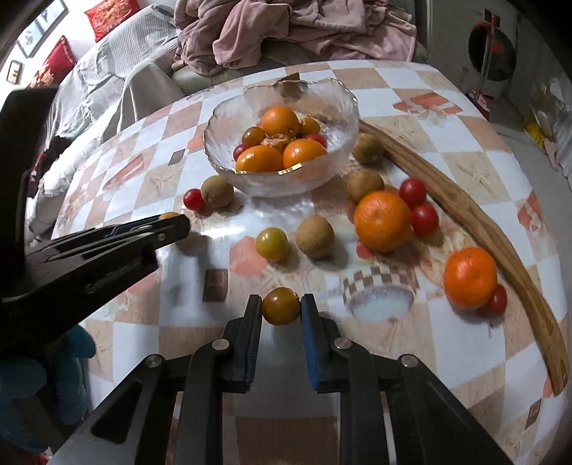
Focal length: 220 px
Tell me the distance from the camera to pixel (331,158).
(1) 5.1 centimeters
(2) 13.0 centimeters
(3) 8.2 centimeters
(4) 20.6 centimeters
2
I want to know how far pixel (114,360) is from the camera.
(1) 13.7 centimeters
(2) 7.3 centimeters
1
Find the distance between pixel (182,188) and the camera.
(1) 14.1 centimeters
(2) 9.5 centimeters
(3) 6.4 centimeters
(4) 21.0 centimeters
4
need distance pixel (301,429) to pixel (134,118)
(1) 1022.3 centimeters
(2) 481.1 centimeters
(3) 106.5 centimeters
(4) 226.4 centimeters
3
what depth is pixel (134,118) at
(1) 135.6 centimeters
(2) 69.0 centimeters
(3) 35.1 centimeters
2
